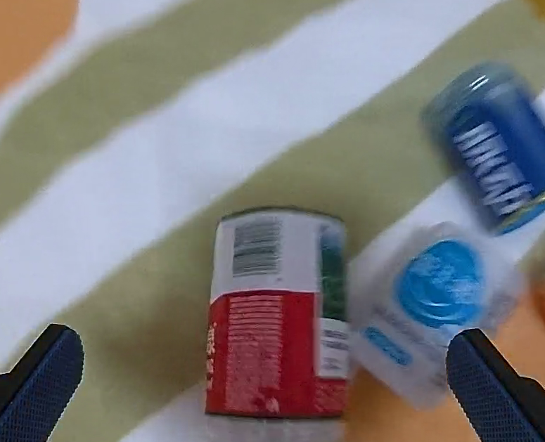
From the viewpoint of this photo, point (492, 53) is 9.4 in away.
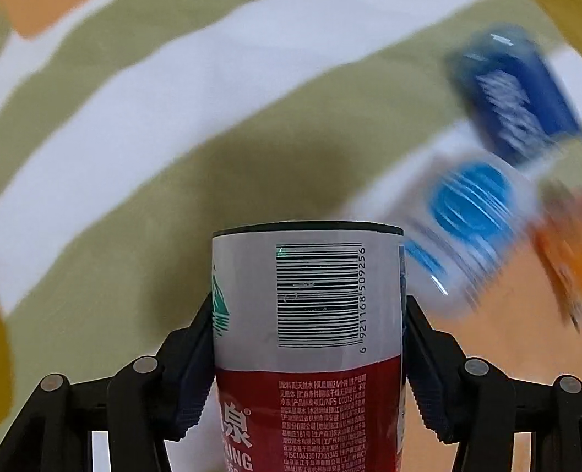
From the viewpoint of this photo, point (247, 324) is 3.2 in away.
